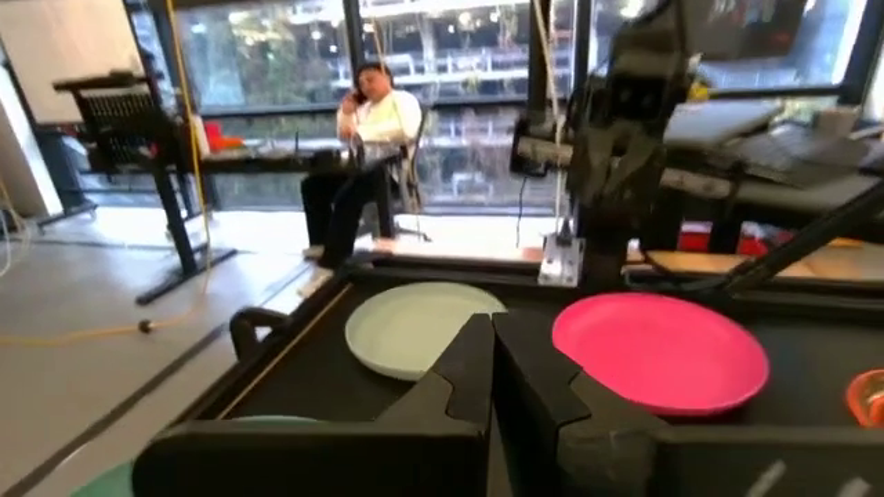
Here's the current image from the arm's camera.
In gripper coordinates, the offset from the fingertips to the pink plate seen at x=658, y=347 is 21.6 cm right, 20.3 cm down and 31.7 cm forward.
